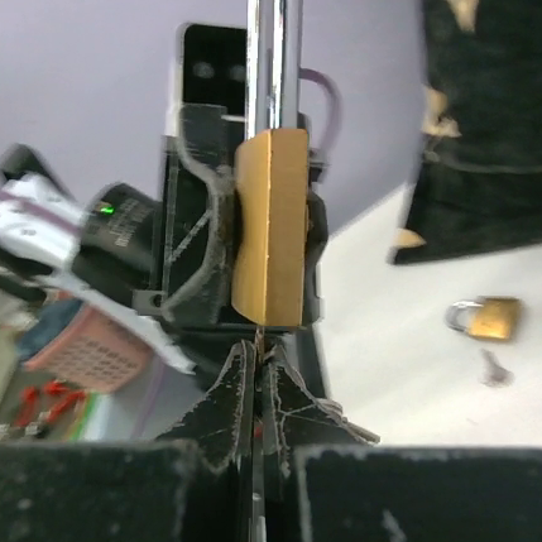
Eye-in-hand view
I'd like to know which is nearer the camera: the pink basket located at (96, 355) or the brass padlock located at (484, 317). brass padlock
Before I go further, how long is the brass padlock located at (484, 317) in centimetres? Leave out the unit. 7.9
